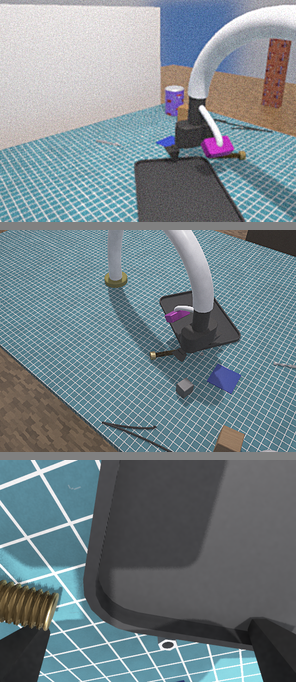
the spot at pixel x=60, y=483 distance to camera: 2.7 inches.
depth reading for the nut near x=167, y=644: 4.8 inches.
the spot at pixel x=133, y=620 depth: 3.8 inches.
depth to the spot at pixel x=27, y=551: 3.3 inches.
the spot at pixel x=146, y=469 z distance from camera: 2.5 inches.
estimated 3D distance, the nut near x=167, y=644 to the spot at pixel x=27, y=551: 3.3 inches.
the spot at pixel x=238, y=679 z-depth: 6.2 inches.
